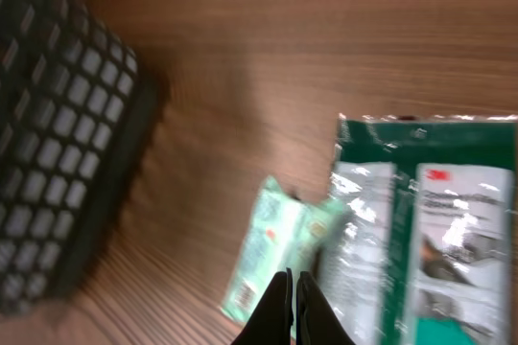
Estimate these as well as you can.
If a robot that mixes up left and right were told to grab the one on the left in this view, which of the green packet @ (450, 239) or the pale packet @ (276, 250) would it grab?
the green packet
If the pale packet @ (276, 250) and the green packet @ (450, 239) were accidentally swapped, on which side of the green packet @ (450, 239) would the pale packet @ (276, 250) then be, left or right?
right
